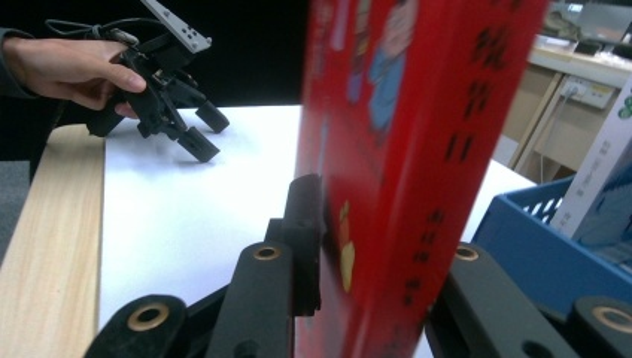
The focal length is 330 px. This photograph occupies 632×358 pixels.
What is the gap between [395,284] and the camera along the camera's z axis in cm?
5.9

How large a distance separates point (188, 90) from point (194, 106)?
26 mm

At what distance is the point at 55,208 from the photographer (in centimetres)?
29.2

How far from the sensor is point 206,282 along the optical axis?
22.7 centimetres

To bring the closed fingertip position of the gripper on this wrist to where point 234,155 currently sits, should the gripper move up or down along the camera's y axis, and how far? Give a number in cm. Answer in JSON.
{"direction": "up", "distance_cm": 3.5}

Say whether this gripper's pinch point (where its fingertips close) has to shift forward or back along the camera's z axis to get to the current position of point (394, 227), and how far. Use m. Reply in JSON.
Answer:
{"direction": "back", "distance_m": 0.059}

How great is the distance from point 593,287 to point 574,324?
0.15m

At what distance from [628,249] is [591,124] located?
1.31 metres

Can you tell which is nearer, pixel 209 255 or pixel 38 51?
pixel 209 255

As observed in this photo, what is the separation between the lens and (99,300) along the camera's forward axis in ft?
0.67

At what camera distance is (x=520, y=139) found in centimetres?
153.4

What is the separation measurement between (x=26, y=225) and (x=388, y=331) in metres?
0.33

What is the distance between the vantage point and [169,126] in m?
0.32

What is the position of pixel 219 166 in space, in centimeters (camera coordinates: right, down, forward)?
(-10.5, -1.5, 35.8)

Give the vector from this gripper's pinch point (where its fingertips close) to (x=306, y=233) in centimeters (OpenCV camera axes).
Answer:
(-1.1, 0.6, -3.5)

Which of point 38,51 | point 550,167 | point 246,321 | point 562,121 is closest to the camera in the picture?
point 246,321

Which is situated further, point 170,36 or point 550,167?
point 550,167

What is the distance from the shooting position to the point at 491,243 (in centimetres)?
21.4

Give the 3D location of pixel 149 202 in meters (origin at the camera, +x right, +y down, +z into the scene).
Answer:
(-0.149, 0.020, 0.290)

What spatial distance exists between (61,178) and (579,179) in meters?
0.45

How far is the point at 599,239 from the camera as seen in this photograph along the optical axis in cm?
25.0

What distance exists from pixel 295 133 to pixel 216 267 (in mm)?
260

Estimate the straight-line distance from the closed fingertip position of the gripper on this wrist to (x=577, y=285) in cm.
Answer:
15.3

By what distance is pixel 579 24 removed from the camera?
4.977 feet

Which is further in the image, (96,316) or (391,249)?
(96,316)

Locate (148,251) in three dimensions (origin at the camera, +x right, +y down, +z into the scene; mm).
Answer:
(-125, 54, 242)

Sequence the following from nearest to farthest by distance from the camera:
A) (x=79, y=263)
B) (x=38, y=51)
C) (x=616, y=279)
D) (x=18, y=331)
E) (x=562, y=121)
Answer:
(x=616, y=279) → (x=18, y=331) → (x=79, y=263) → (x=38, y=51) → (x=562, y=121)
